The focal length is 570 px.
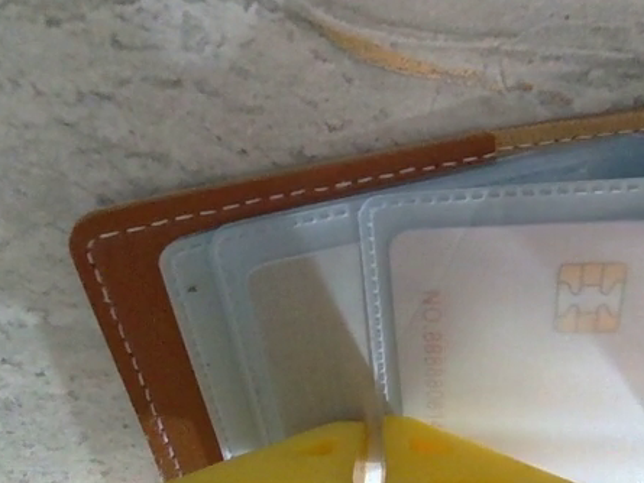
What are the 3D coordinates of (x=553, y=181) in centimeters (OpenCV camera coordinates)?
(3.1, -0.8, 7.3)

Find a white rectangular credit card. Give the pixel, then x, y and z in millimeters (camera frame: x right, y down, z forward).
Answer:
(540, 323), at (31, 11, 78)

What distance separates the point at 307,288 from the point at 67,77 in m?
0.04

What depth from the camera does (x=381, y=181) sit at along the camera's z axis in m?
0.08

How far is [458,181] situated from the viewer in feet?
0.24

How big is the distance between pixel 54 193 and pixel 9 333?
0.02 metres

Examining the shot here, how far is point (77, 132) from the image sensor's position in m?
0.07

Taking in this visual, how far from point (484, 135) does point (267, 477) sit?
0.176 ft

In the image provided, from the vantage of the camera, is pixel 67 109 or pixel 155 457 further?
pixel 155 457

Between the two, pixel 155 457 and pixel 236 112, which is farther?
pixel 155 457

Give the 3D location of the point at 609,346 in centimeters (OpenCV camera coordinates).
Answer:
(4.1, 1.5, 7.7)

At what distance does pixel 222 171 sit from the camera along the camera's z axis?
0.08 metres

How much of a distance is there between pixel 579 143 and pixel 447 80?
0.84 inches

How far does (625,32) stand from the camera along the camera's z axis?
0.07 m

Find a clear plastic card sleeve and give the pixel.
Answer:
(310, 323)

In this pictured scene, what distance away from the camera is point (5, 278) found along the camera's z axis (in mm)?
81

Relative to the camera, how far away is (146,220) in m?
0.08

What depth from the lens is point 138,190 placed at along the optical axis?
0.08 metres
